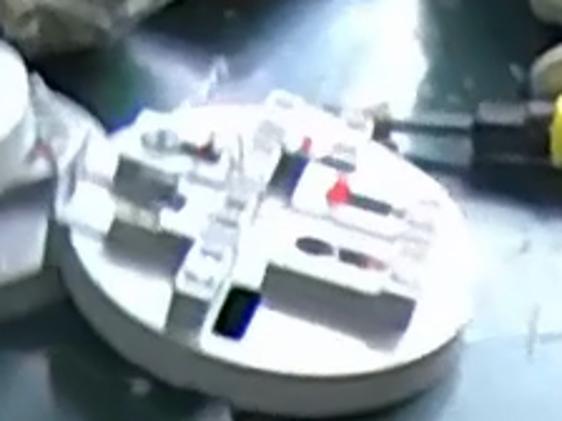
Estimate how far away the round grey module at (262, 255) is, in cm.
38.5
